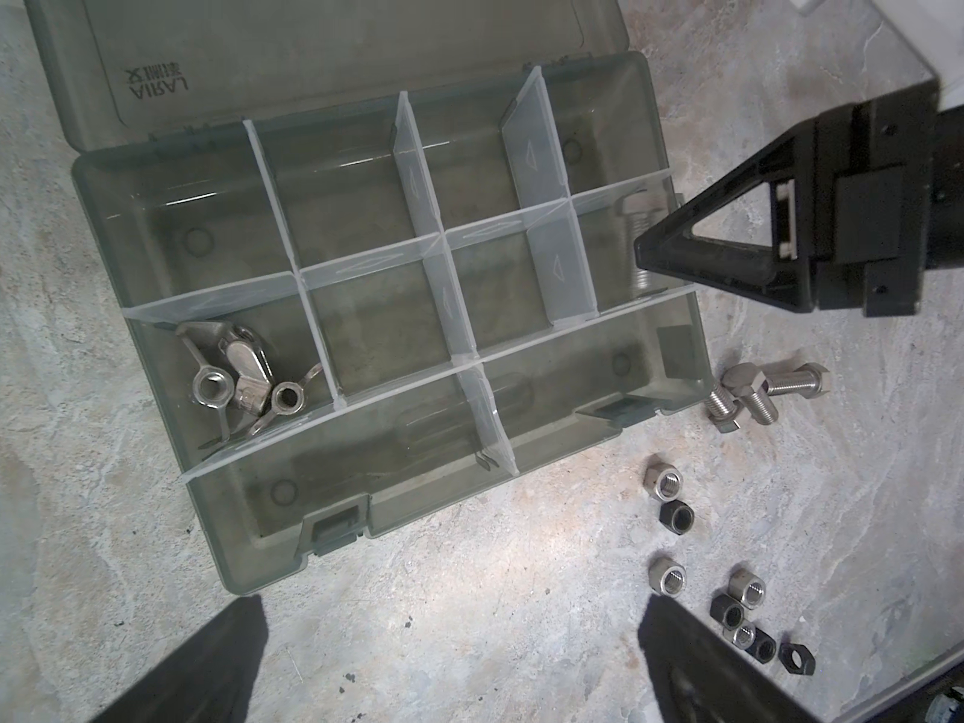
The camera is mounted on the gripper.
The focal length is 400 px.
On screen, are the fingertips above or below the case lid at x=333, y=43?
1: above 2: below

2

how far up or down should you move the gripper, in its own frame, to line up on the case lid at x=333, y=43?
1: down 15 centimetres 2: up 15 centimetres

2

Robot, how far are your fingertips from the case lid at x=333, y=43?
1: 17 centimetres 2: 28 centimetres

2

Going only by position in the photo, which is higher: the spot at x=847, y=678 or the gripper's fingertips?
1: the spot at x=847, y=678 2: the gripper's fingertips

2

